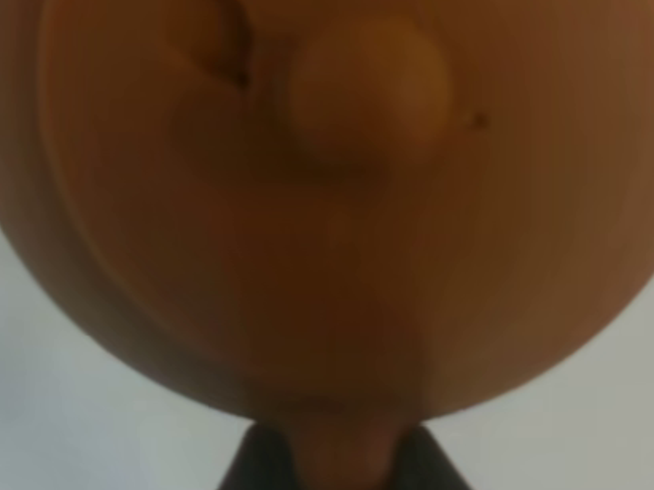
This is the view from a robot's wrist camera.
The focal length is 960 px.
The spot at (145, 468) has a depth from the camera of 24 cm.
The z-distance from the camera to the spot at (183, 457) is 23 cm.
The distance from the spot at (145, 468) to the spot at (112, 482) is 1 cm.
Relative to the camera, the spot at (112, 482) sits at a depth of 24 cm.
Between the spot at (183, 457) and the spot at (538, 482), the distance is 9 cm.
